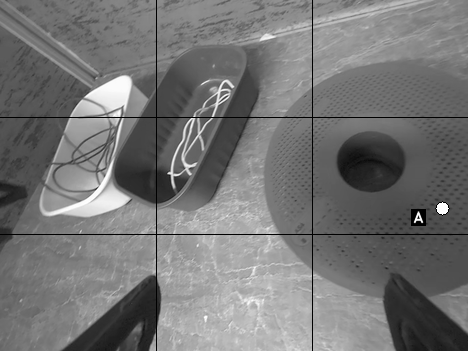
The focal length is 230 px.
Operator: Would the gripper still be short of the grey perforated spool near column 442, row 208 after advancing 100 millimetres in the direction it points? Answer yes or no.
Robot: No
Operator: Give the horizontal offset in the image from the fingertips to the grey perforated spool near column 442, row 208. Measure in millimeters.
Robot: Should be 127 millimetres right.
